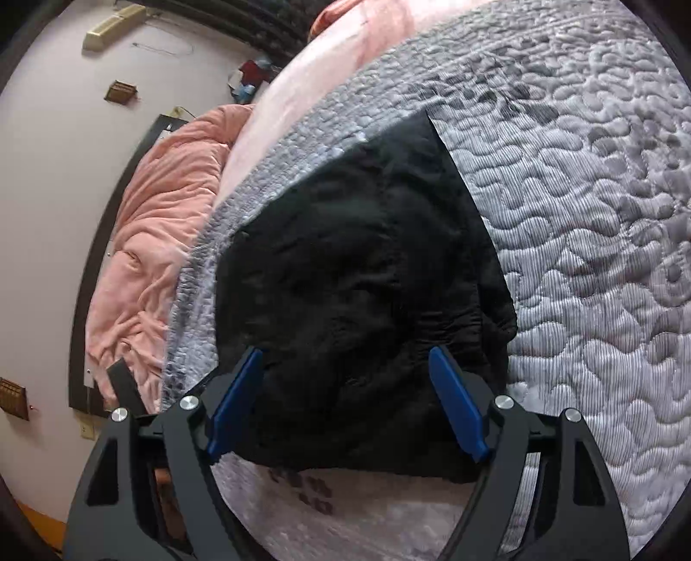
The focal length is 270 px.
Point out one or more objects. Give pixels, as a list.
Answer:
- pants [359,276]

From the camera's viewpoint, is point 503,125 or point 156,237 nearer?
point 503,125

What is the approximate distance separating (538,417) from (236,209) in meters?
0.637

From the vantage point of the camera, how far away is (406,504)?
14.5 cm

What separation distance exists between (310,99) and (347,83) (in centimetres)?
14.7

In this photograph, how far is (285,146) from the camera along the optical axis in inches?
18.07

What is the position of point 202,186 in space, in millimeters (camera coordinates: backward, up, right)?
(-884, 386, -571)

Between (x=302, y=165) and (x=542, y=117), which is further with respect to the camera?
(x=302, y=165)

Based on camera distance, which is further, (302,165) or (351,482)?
(302,165)

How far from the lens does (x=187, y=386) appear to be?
24.69 inches

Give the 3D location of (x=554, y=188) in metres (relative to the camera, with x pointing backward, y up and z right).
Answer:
(-0.118, 0.058, 0.127)

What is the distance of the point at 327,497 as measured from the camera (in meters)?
0.201

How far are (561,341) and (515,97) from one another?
0.185 meters

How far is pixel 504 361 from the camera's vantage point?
115 millimetres

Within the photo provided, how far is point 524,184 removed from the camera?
0.437 ft

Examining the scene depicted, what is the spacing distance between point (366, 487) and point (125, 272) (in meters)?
0.924

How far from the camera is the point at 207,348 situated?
1.662 feet

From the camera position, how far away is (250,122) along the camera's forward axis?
943 mm
